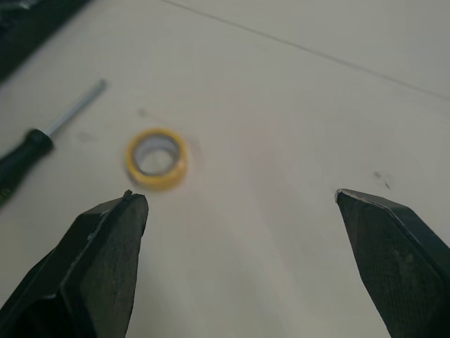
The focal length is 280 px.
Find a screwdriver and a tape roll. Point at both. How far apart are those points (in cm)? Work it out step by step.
Screwdriver: pixel (36, 144), depth ≈ 20.2 cm
Tape roll: pixel (158, 140), depth ≈ 20.5 cm
Difference in the image plane ≈ 9.0 cm
Depth difference = 20.5 − 20.2 = 0.3 cm
Straight-line distance = √(difference in the image plane² + depth difference²) = √(9.0² + 0.3²) = 9.0 cm
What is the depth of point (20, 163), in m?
0.20
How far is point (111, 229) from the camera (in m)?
0.07
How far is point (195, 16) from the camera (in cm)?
27.6
